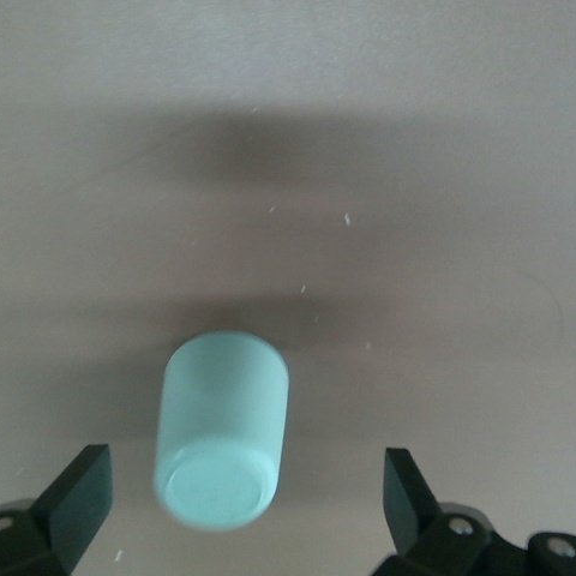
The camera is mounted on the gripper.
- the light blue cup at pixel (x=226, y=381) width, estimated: 6 cm
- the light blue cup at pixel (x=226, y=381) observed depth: 24 cm
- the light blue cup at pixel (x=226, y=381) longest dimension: 10 cm
